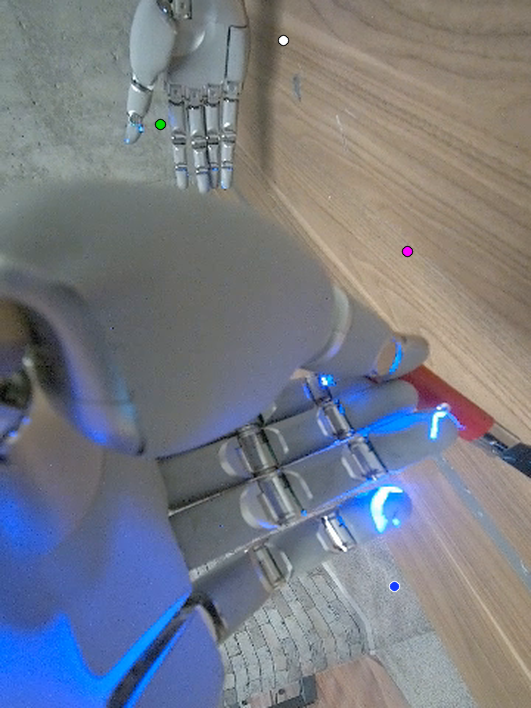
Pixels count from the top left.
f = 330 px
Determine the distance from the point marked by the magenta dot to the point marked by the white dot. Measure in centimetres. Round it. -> 29 cm
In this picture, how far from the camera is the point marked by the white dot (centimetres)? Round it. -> 42 cm
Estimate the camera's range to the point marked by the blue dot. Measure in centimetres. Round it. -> 50 cm
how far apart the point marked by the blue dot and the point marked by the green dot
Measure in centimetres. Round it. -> 107 cm
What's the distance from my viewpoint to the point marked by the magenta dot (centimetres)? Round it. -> 32 cm
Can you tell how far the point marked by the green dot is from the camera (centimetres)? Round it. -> 85 cm
